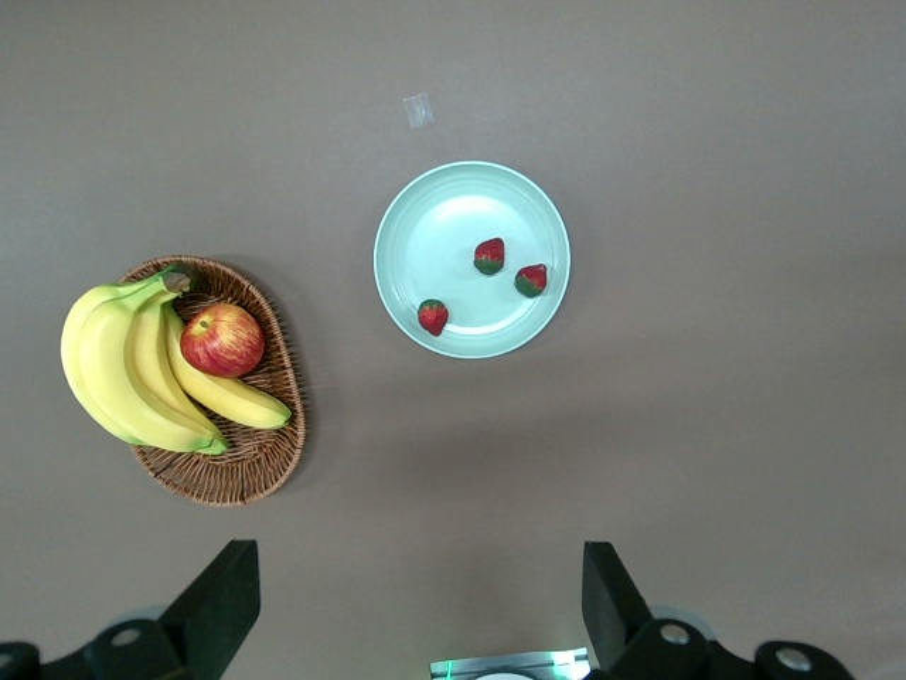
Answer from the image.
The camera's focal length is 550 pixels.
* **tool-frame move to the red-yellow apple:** Left by 9 inches, then up by 1 inch, then forward by 15 inches
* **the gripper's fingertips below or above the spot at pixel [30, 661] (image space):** Above
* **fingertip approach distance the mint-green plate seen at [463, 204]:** 16 inches
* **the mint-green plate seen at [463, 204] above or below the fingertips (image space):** Above
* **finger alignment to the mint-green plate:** Right by 1 inch, then up by 7 inches
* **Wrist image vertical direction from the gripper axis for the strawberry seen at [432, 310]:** Up
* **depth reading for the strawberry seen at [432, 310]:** 22 inches
